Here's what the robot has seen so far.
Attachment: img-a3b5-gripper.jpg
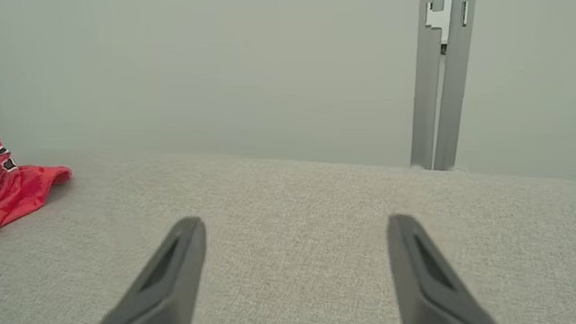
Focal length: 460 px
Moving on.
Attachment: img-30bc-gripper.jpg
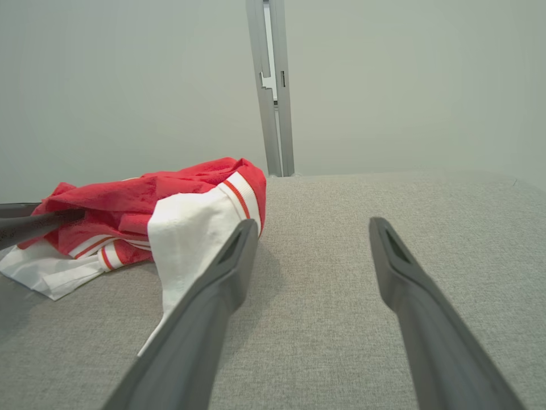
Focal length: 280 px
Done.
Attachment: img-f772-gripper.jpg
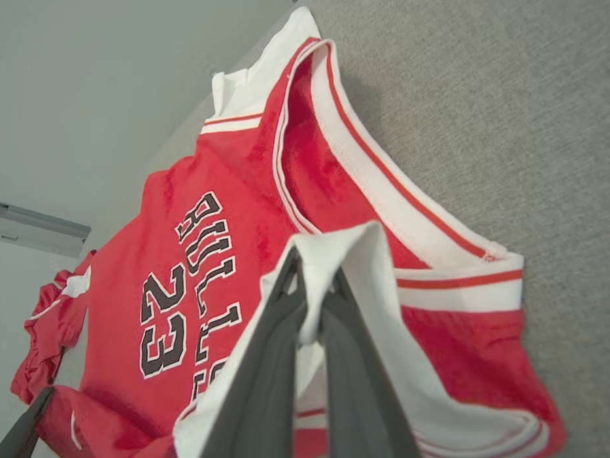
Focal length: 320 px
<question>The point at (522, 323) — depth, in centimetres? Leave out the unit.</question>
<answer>11.9</answer>
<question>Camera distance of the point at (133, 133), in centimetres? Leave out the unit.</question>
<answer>77.9</answer>
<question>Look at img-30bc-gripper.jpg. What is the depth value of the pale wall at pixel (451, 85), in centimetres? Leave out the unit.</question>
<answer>61.7</answer>
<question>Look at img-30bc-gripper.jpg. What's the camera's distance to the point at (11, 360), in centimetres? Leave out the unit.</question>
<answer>22.8</answer>
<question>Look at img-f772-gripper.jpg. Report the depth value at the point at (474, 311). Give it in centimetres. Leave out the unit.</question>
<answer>12.9</answer>
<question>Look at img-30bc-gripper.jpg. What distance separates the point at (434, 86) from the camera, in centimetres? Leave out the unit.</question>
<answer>62.4</answer>
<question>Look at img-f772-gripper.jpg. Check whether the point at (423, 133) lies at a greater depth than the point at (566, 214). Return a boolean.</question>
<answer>True</answer>
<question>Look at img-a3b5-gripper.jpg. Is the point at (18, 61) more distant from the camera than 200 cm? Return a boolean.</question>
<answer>False</answer>
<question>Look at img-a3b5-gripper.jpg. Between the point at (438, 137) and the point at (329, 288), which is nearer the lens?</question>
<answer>point at (329, 288)</answer>
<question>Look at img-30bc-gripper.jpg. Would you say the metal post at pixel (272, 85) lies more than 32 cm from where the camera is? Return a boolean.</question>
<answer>True</answer>
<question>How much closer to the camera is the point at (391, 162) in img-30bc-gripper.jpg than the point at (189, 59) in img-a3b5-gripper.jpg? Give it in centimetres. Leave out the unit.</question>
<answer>11.1</answer>
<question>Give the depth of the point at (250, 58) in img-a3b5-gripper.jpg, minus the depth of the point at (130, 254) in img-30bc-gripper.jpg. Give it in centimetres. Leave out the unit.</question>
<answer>51.2</answer>
